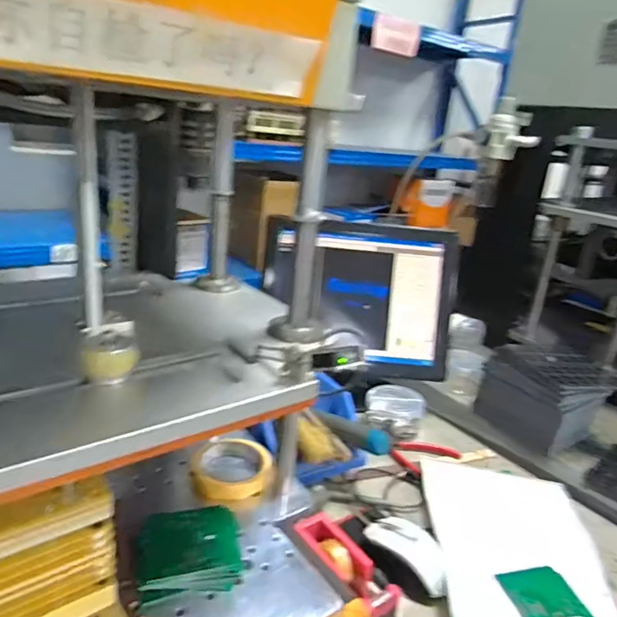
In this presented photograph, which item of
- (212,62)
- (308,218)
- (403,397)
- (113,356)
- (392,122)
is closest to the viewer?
(212,62)

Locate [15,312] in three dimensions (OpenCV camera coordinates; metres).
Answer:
(-0.298, 0.004, 0.517)

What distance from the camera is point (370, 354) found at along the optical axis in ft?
3.019

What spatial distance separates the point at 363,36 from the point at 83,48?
195.1cm

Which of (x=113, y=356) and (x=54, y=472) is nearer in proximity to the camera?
(x=54, y=472)

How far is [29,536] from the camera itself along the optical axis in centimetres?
34.7

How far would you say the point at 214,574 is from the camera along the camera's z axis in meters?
0.477

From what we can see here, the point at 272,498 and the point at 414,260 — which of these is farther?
the point at 414,260

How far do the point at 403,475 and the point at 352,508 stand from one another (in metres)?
0.116

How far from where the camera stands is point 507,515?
0.701 metres

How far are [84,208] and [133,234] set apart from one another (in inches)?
11.90

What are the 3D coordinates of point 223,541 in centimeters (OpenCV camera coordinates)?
(-8.4, 22.9, 50.1)

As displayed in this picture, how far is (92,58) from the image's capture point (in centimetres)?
27.3

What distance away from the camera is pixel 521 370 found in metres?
0.869

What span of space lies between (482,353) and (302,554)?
28.88 inches

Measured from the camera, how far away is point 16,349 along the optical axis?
1.450 feet

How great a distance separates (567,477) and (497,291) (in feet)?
1.946

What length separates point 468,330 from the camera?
1.165 m

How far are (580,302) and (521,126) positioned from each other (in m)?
0.487

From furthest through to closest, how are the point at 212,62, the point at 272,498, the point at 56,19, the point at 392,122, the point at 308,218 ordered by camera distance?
the point at 392,122 > the point at 272,498 > the point at 308,218 > the point at 212,62 > the point at 56,19

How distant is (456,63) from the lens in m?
2.557

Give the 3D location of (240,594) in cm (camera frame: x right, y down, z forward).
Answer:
(-6.2, 26.0, 46.5)
